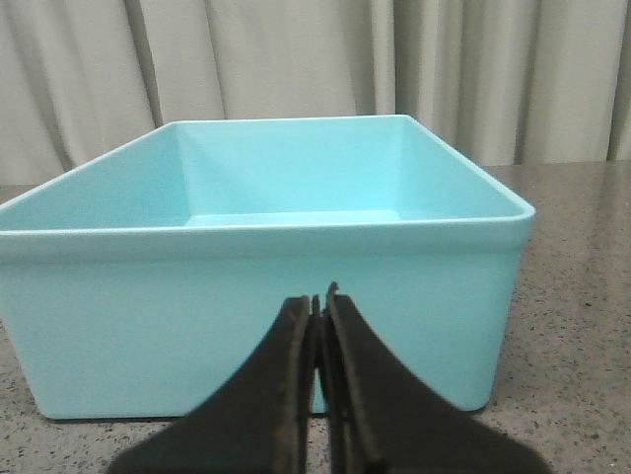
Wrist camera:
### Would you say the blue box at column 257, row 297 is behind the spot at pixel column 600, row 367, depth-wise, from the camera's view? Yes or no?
no

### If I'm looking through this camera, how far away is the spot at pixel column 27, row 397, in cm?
Roughly 25.1 cm.

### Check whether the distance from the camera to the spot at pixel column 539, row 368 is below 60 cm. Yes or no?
yes

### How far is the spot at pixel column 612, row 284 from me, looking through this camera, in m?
The spot at pixel column 612, row 284 sits about 0.341 m away.

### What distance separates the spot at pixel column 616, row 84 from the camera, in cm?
The camera is 65.6 cm from the spot at pixel column 616, row 84.

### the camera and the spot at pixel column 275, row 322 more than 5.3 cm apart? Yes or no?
yes

